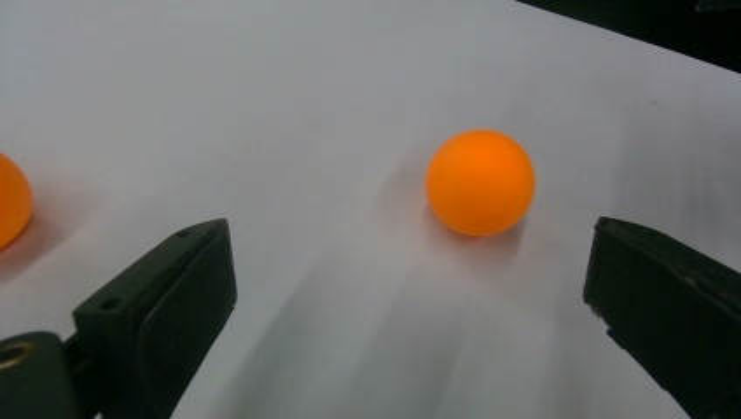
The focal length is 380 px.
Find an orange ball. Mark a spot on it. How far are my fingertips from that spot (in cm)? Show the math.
Where the fingertips would meet: at (403, 234), depth: about 11.4 cm
Orange ball: at (479, 170), depth: about 12.8 cm
Forward = object depth - fingertip depth = 12.8 - 11.4 = 1.4 cm
Right of the fingertips: about 2.7 cm
Down from the fingertips: about -2.1 cm
Straight-line distance = sqrt(forward^2 + right^2 + down^2) = sqrt(1.4^2 + 2.7^2 + (-2.1)^2) = 3.7 cm
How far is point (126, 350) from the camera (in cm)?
5.5
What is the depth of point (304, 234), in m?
0.15
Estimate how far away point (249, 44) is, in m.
0.23
